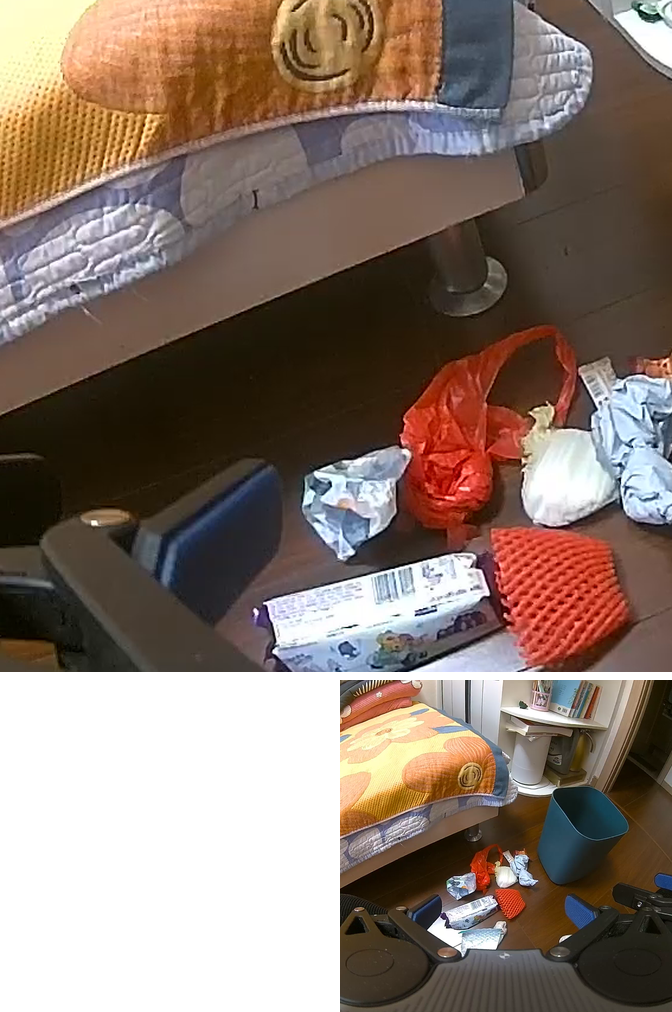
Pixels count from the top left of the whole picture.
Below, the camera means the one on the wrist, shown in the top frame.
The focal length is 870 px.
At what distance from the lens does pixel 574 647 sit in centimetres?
47.8

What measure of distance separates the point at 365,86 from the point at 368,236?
0.112m

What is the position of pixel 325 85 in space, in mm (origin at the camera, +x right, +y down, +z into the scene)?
(-8, -134, 469)

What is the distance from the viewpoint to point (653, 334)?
62.2 centimetres

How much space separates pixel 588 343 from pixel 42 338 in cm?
38.1

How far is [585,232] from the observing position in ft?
2.314

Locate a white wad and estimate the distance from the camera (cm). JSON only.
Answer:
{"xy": [569, 479], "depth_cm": 55.2}

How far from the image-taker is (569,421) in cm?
59.8

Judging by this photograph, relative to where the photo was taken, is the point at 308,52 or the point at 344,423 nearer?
the point at 308,52

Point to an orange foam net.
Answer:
[557, 592]

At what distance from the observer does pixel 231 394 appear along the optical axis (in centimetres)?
72.1

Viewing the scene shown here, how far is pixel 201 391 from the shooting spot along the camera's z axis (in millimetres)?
731

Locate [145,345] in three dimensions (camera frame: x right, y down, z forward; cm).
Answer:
(-12.5, 0.7, 57.6)

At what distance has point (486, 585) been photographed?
511 millimetres

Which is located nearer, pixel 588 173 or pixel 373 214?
pixel 373 214

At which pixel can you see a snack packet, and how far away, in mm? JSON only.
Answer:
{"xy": [380, 615], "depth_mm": 515}

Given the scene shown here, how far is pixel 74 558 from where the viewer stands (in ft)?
0.296

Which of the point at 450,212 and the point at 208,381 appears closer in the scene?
the point at 450,212

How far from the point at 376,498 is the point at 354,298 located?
25.3 centimetres

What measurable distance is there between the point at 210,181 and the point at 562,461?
0.282 meters

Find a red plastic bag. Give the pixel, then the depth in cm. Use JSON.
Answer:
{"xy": [456, 444], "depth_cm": 57.8}
